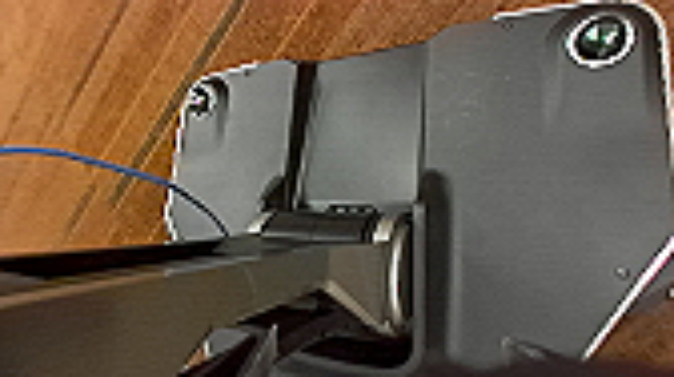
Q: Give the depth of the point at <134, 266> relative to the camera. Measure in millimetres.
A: Roughly 239 millimetres.
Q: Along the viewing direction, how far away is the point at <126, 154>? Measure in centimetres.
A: The camera is 106.4 centimetres from the point at <126, 154>.
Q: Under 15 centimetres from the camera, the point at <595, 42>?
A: No.
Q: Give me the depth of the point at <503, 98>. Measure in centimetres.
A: Roughly 41.1 centimetres from the viewpoint.
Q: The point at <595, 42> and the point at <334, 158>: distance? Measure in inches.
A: They're about 12.7 inches apart.
